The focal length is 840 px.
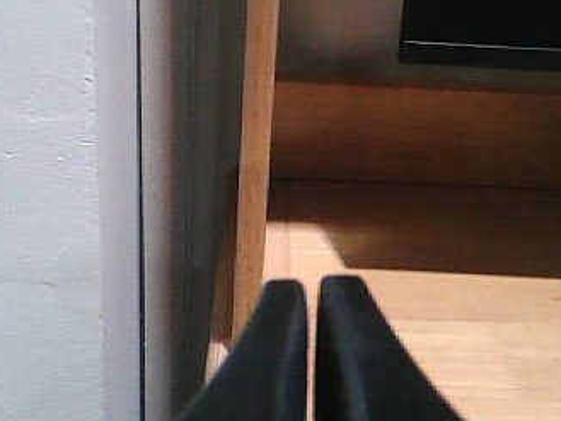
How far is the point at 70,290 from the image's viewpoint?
439mm

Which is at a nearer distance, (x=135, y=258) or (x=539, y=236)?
(x=135, y=258)

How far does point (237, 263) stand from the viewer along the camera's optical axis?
1.464ft

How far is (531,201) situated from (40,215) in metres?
0.385

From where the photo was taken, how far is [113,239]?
1.440 feet

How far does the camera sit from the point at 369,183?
26.00 inches

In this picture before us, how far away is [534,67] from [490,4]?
4.3 centimetres

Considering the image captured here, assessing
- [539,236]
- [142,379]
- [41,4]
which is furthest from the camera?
[539,236]

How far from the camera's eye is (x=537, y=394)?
45.0 cm

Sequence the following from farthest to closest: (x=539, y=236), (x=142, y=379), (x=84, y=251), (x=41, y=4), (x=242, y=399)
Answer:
(x=539, y=236)
(x=142, y=379)
(x=84, y=251)
(x=41, y=4)
(x=242, y=399)

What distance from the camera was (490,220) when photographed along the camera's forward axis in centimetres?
61.9

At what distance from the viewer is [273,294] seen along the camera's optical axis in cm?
11.0

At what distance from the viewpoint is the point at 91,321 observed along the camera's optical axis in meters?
0.449

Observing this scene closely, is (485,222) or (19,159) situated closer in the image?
(19,159)

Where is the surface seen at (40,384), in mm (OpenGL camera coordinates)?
(-128, -92, -467)

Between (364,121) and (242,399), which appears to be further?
(364,121)

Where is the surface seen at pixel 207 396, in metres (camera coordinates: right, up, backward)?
(-0.007, -0.019, -0.088)

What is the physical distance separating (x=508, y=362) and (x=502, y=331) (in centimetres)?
2.9

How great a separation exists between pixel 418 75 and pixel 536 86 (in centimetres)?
9.0

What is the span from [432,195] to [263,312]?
0.556 meters

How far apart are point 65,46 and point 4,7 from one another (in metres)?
0.030

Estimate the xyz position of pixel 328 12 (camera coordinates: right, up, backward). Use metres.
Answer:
(0.036, 0.154, -0.647)

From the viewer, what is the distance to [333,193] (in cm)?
64.3
